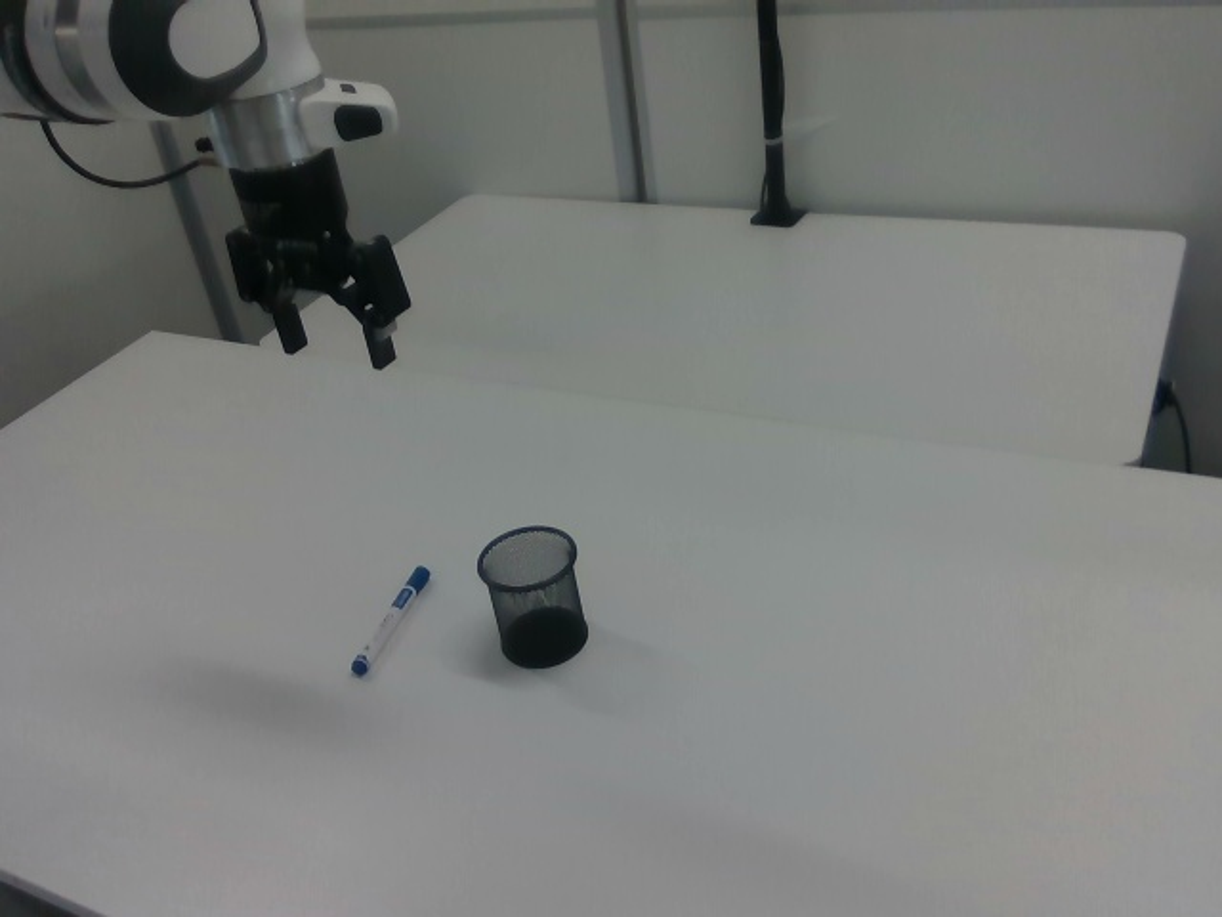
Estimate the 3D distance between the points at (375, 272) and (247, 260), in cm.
12.8
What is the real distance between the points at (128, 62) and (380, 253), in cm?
22.1
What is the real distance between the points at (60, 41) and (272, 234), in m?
0.19
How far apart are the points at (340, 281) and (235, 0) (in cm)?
22.0
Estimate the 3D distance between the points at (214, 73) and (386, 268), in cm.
19.1
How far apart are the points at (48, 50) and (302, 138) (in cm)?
16.5
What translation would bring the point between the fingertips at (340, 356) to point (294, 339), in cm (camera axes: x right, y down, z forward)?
-4.0, -1.5, 1.4
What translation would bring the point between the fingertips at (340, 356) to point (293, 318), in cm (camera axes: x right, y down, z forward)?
-4.0, -3.1, 0.8
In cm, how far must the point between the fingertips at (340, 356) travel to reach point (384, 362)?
5.3
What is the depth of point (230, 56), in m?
0.71
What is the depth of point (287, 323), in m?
0.93
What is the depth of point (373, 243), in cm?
83.9
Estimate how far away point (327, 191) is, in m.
0.83
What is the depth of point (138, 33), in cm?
66.5
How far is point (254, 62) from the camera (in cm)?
73.6
